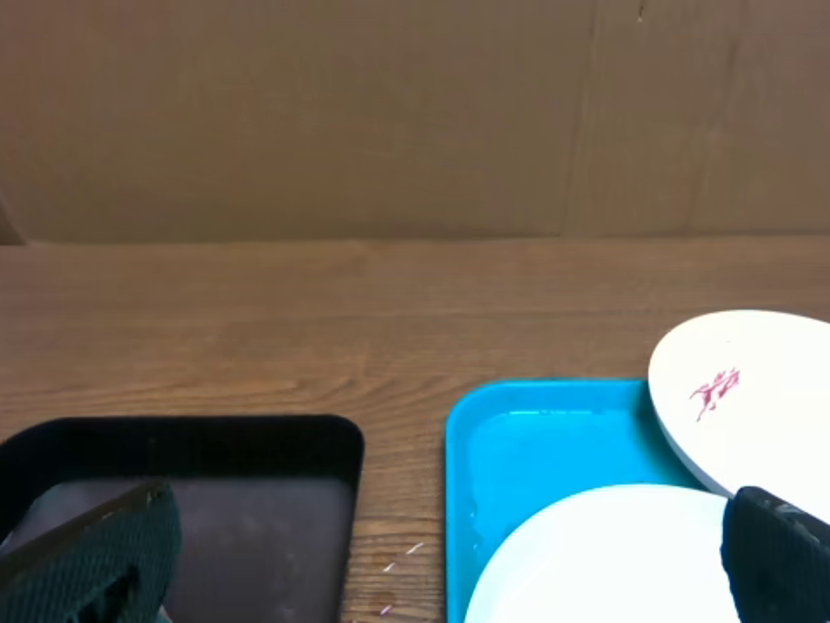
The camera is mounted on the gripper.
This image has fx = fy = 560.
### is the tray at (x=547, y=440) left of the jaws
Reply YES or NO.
NO

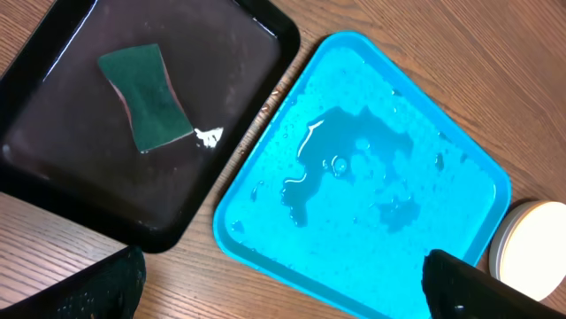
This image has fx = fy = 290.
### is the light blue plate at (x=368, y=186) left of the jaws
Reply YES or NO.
NO

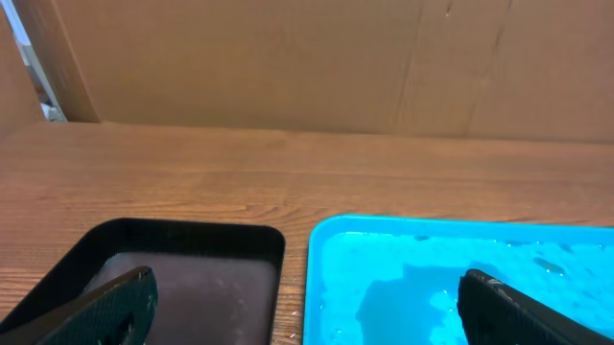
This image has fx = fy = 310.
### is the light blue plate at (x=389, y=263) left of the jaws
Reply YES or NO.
NO

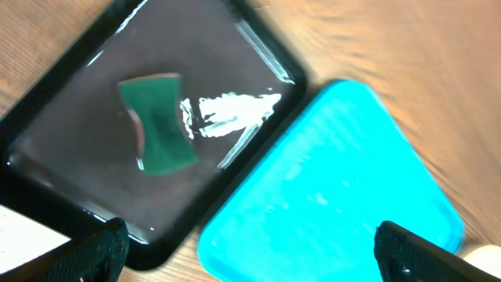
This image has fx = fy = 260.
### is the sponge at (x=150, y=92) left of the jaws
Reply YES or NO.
YES

